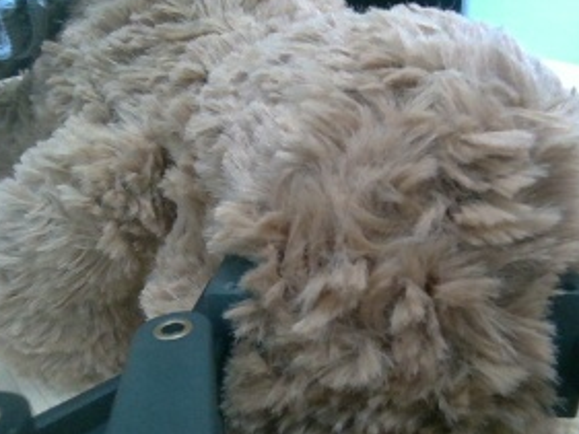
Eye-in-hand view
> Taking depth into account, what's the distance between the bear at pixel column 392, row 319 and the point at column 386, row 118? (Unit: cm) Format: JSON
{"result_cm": 3.2}
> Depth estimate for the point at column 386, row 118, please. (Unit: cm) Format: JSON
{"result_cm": 7.1}
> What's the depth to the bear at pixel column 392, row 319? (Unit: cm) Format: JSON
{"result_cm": 6.6}
